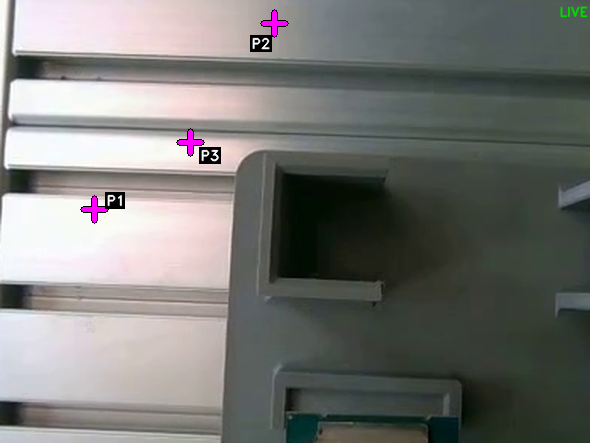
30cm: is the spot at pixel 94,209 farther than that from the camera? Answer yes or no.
no
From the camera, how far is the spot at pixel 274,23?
21.4cm
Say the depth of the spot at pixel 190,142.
21.2cm
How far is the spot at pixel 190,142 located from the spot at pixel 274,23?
5.1cm
